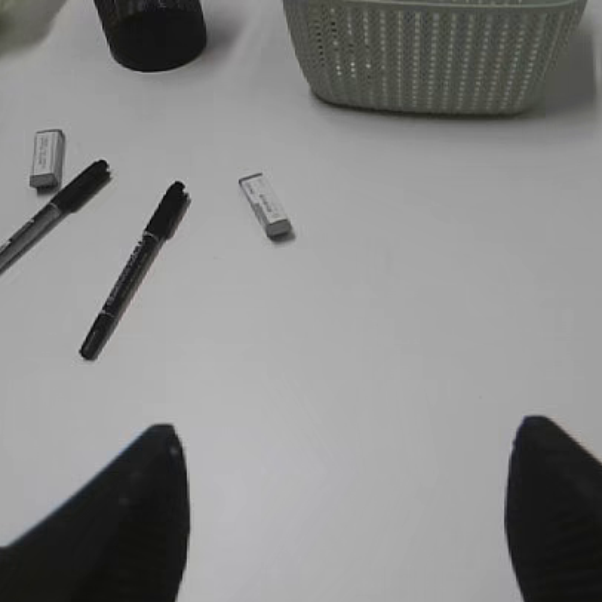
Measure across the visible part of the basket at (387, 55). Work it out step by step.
True span ~ 17.6 cm
Edges: (297, 57), (559, 57)
Span in pixels = 559 - 297 = 262 px
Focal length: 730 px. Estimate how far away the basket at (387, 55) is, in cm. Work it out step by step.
Depth = focal length * true span / span in pixels = 730 * 17.6 / 262 = 49.0 cm
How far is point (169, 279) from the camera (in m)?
0.440
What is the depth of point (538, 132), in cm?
51.2
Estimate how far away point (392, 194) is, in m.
0.479
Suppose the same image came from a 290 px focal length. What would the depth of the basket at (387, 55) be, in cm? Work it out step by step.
Depth = focal length * true span / span in pixels = 290 * 17.6 / 262 = 19.5 cm
